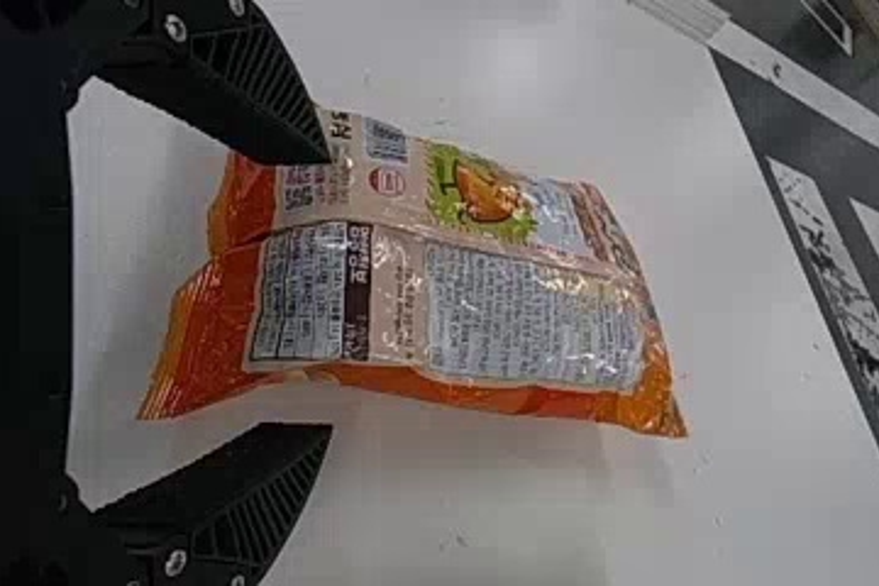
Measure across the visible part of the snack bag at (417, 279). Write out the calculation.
Real span ≈ 11.4 cm
Endpoints: (413, 397), (423, 143)
Apparent span = √((423 - 413)² + (397 - 143)²) = 254 px
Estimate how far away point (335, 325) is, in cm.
19.1
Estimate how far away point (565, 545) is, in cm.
25.2
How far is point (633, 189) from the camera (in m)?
0.439
